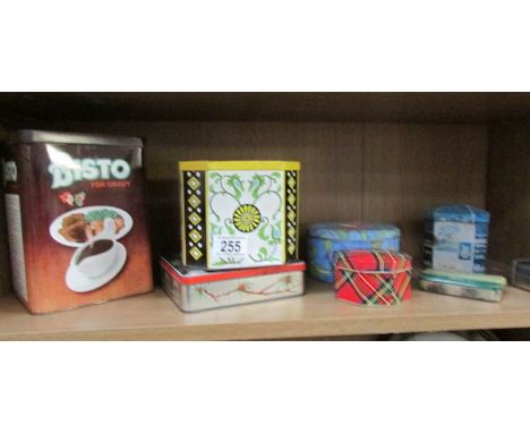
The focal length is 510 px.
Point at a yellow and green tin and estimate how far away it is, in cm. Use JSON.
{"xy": [239, 213], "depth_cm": 57.4}
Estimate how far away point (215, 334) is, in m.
0.521
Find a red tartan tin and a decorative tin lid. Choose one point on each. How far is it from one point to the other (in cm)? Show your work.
Red tartan tin: pixel (373, 277), depth ~ 56.8 cm
Decorative tin lid: pixel (221, 276), depth ~ 56.6 cm
Offset across the image ~ 17.0 cm
Depth offset = 56.8 - 56.6 = 0.2 cm
Straight-line distance = sqrt(offset across the image**2 + depth offset**2) = sqrt(17.0**2 + 0.2**2) = 17.0 cm
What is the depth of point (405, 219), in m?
0.806
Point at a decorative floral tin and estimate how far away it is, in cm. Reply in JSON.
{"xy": [230, 285], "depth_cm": 57.0}
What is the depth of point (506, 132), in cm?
74.8
